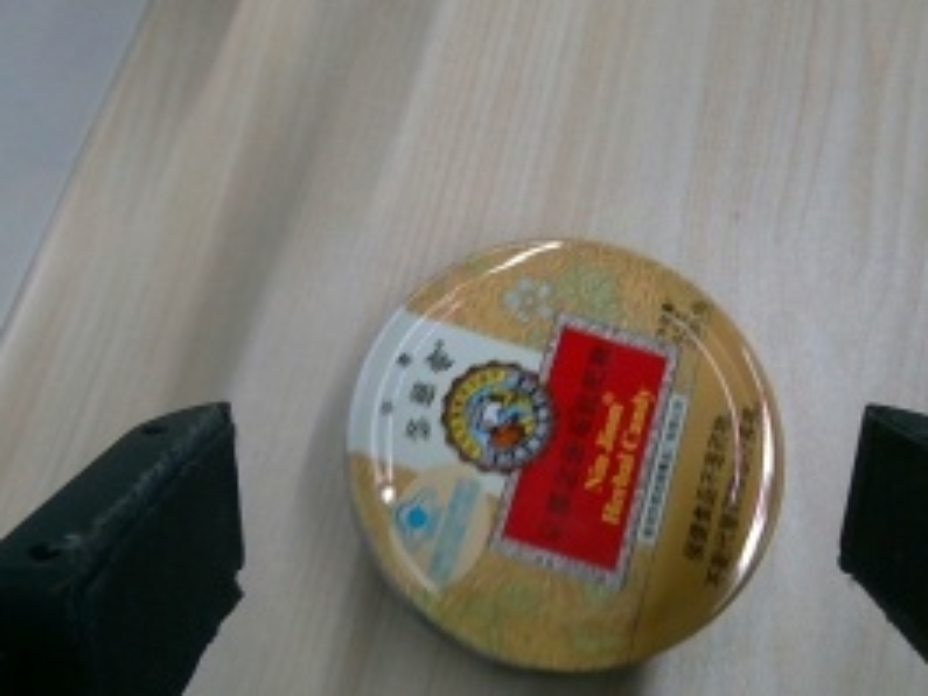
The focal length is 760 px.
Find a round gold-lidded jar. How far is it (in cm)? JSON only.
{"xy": [565, 421], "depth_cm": 12.2}
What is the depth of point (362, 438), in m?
0.120
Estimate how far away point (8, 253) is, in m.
0.150
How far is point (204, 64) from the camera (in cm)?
16.5
